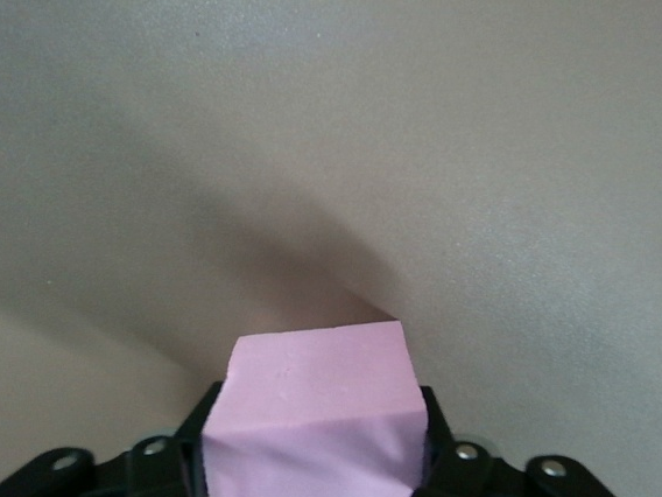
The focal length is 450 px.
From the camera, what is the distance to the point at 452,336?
0.173 meters

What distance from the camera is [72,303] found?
0.170m

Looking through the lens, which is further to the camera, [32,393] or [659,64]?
[32,393]

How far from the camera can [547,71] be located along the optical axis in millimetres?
148

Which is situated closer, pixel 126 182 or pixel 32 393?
pixel 126 182

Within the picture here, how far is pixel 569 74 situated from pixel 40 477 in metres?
0.187

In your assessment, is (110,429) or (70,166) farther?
(110,429)

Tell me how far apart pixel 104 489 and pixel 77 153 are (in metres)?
0.107

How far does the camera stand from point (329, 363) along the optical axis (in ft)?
0.481

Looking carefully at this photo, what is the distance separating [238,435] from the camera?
4.77 inches

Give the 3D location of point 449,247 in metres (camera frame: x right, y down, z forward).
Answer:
(0.044, 0.000, 0.164)

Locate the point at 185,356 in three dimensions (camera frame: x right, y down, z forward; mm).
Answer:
(-55, 41, 175)

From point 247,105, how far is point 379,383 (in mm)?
99

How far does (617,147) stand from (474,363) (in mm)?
95

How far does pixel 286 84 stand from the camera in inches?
5.92

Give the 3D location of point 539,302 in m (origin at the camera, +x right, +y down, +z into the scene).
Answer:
(0.080, 0.021, 0.170)

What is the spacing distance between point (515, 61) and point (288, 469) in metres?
0.145

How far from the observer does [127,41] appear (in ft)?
0.483

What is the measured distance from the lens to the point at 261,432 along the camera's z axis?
0.399 ft

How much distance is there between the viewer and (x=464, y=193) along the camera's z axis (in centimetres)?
15.9

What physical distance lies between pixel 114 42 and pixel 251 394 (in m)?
0.120
